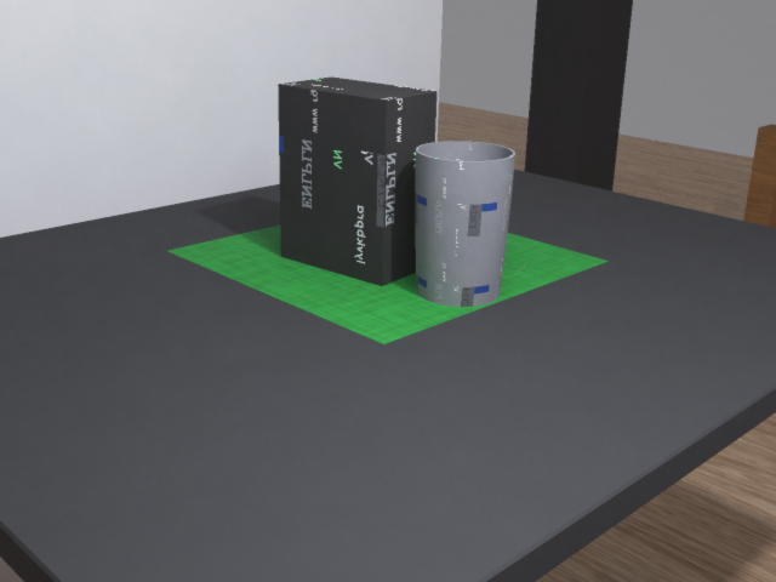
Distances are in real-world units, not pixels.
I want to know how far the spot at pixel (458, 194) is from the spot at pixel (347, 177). 0.14 m
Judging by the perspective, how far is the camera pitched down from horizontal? 20°
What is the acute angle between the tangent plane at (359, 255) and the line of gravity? 0°
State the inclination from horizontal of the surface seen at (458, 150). 89°
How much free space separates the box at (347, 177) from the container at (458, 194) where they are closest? 0.02 m
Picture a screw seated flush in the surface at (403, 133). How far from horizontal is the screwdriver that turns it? 0°
